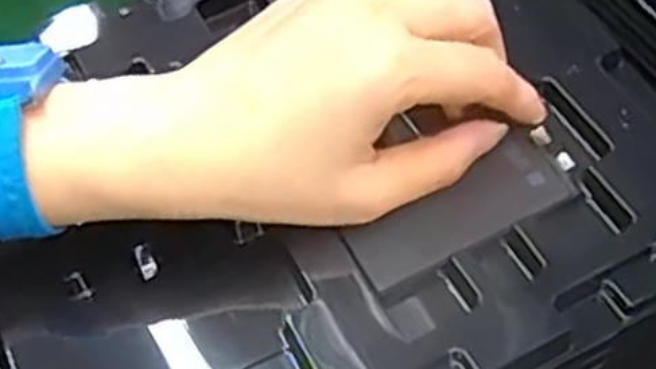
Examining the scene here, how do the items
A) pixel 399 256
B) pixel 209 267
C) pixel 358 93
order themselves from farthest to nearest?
pixel 209 267, pixel 399 256, pixel 358 93

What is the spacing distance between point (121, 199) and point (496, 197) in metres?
0.126

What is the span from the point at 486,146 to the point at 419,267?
0.049 meters

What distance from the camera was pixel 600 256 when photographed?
30.4 cm

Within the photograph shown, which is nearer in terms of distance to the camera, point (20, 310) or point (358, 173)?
point (358, 173)

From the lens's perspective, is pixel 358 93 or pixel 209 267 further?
pixel 209 267

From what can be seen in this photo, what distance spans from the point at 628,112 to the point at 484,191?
0.198 ft

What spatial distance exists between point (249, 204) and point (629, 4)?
7.84 inches

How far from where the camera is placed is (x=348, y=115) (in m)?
0.290

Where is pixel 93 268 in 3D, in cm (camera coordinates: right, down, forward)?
(-8.5, 3.1, 34.2)

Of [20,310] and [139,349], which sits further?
[139,349]

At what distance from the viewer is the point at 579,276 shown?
0.300 metres

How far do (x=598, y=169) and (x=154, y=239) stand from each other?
16.0 cm

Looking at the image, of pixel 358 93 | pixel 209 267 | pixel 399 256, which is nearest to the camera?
pixel 358 93

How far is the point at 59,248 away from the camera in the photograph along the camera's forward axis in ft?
1.107

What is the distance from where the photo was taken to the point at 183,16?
39.2 cm

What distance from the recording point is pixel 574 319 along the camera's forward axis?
0.997 ft

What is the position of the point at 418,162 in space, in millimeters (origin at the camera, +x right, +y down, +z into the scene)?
(30, -7, 316)

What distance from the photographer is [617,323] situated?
12.02 inches

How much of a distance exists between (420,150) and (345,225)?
0.036m

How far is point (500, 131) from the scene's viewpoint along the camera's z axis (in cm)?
32.9

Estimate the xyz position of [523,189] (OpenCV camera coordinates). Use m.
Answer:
(0.067, 0.002, 0.327)

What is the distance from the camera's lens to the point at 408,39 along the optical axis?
11.38 inches
